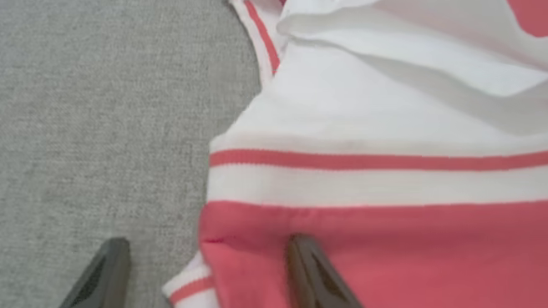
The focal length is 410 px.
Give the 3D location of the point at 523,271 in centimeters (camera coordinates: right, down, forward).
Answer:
(5.6, 2.7, 9.7)

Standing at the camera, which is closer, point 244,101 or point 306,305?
point 306,305

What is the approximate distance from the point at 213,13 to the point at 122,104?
6.7 centimetres

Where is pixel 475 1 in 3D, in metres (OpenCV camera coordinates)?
(0.061, -0.047, 0.144)

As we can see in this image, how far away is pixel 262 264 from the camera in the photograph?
96 mm

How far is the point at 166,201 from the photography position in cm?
10.6

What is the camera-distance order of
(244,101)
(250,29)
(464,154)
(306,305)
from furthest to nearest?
(250,29), (244,101), (464,154), (306,305)

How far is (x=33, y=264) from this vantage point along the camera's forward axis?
89mm

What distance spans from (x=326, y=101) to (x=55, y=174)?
0.082 meters

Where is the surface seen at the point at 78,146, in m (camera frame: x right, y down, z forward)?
(-0.058, -0.003, 0.117)

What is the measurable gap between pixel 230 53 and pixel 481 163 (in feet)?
0.297

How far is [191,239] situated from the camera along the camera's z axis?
0.099 meters

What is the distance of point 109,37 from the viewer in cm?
16.1

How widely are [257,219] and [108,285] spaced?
38 mm

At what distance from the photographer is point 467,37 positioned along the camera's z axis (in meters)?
0.146

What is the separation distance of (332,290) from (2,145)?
104mm

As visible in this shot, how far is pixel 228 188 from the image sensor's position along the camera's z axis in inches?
3.94

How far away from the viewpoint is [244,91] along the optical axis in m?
0.141

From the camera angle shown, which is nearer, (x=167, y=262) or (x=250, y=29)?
(x=167, y=262)

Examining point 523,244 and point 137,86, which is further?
point 137,86

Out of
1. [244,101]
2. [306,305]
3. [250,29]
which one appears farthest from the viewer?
[250,29]

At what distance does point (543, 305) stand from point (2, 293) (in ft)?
0.393

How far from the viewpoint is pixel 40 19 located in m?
0.169
